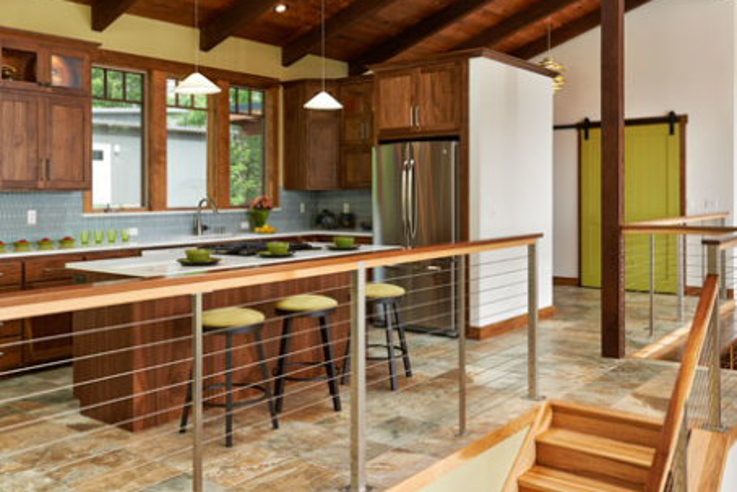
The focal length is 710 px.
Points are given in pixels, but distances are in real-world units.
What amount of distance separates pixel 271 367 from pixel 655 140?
6.39 metres

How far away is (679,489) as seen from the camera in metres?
3.38

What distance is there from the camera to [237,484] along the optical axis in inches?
120

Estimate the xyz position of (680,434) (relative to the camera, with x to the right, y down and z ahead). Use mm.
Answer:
(1351, 816, 3246)

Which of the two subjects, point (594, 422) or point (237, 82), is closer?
point (594, 422)

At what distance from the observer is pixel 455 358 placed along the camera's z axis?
5379 mm

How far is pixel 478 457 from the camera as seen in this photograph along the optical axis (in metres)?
3.58

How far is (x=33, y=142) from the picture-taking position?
519cm

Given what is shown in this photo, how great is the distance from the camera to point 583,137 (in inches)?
369

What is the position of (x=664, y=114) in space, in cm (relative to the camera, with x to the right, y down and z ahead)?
(356, -159, 888)

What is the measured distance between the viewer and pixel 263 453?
340 centimetres

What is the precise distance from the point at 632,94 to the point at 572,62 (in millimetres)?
861

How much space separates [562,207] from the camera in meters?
9.56

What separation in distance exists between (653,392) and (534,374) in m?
0.79

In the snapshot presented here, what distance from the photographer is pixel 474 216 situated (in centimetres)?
604

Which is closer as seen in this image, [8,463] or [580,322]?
[8,463]

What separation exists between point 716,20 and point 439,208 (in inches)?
183

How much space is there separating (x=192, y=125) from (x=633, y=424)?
16.0ft

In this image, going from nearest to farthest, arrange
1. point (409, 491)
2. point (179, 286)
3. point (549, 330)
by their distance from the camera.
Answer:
point (179, 286) < point (409, 491) < point (549, 330)

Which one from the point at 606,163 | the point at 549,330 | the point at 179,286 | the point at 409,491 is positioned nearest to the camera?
the point at 179,286

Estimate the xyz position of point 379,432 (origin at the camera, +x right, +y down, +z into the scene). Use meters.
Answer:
(0.05, 0.95, 3.69)

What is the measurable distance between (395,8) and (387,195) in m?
2.31
